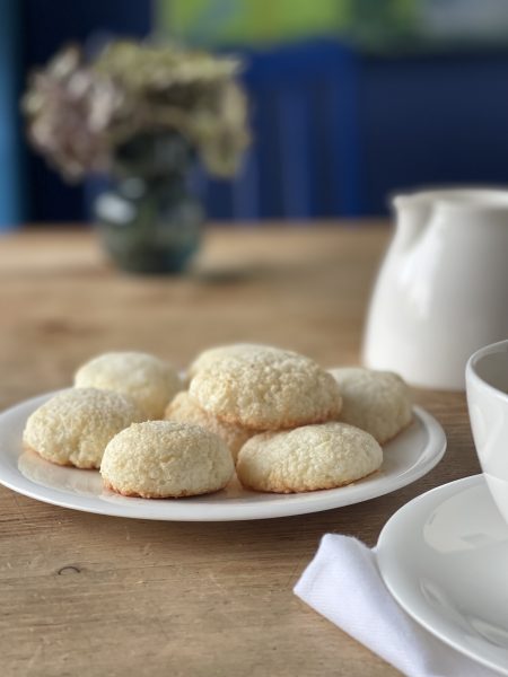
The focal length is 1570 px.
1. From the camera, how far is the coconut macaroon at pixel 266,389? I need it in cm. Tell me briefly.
Close to 60.1cm.
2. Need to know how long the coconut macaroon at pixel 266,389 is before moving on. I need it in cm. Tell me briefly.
5.8cm or so.
